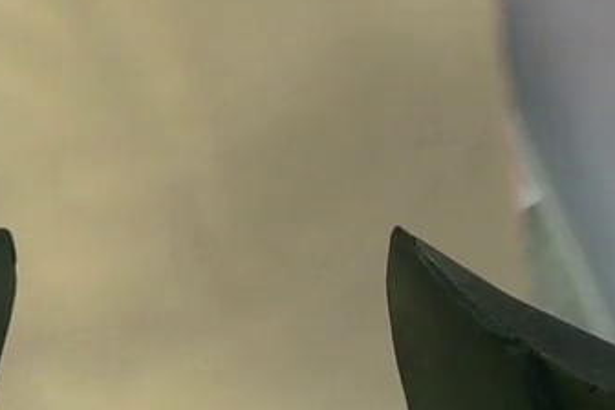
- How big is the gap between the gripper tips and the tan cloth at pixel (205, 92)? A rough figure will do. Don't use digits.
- fourteen centimetres
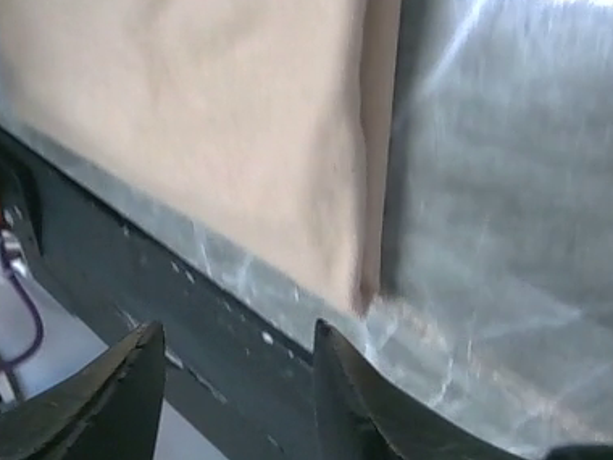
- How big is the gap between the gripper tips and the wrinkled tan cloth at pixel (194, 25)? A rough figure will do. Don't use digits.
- ten centimetres
